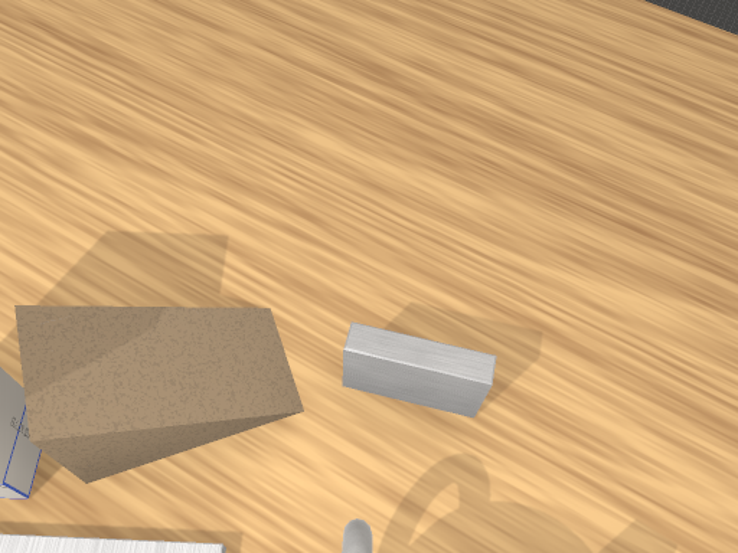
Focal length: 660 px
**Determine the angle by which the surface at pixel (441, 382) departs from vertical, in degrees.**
0°

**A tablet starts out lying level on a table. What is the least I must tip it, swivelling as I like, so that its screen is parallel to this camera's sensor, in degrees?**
31°

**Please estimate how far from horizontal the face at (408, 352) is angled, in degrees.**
0°

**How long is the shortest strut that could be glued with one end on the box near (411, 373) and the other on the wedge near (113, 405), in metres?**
0.021 meters

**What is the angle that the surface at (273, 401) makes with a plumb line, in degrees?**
58°

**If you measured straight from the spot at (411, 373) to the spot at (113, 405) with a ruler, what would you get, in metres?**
0.120 meters

